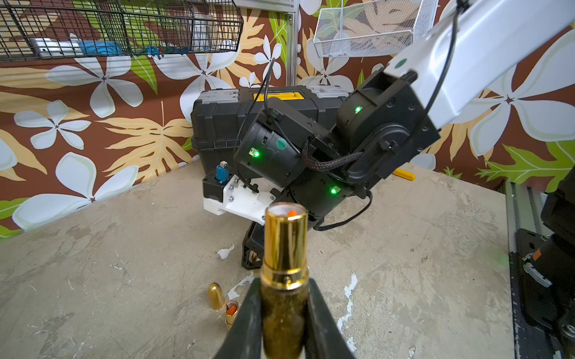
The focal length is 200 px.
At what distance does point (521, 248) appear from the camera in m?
0.352

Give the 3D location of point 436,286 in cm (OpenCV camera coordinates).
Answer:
(23.3, 15.9, 30.9)

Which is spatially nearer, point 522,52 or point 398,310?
point 522,52

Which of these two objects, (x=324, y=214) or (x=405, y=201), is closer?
(x=324, y=214)

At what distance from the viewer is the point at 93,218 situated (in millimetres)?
419

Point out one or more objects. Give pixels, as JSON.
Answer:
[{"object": "orange stick", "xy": [291, 213]}, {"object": "gold metallic lipstick tube", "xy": [284, 239]}]

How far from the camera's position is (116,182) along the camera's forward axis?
515 millimetres

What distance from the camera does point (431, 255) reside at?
35.3 centimetres

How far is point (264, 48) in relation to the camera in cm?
71.5

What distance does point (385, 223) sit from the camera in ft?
1.354

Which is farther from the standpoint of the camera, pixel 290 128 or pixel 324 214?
pixel 324 214

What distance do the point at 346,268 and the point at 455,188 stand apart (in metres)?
0.390

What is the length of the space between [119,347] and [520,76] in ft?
2.807

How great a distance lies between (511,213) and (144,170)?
0.893m

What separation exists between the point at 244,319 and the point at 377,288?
0.305m

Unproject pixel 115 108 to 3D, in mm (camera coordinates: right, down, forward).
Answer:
(-393, -147, 464)

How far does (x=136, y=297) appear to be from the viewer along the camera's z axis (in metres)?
0.293

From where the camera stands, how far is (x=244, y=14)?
0.619m
